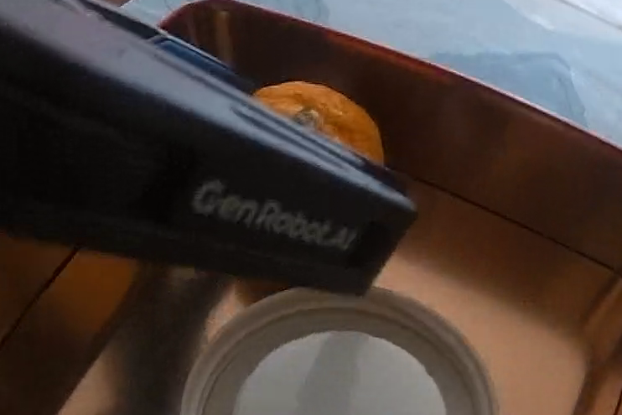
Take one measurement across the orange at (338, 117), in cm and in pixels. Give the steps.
Physical size ≈ 3.6 cm
Edge pixels: (272, 84), (381, 140)
Size in pixels = √((381 - 272)² + (140 - 84)²) = 123 px
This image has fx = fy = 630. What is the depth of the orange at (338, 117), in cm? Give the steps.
Depth = focal length × physical size / size in pixels = 630 × 3.6 / 123 = 18.4 cm
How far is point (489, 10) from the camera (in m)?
0.295
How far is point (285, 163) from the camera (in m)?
0.077
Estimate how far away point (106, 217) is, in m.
0.065
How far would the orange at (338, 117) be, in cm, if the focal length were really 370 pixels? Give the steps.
Depth = focal length × physical size / size in pixels = 370 × 3.6 / 123 = 10.8 cm
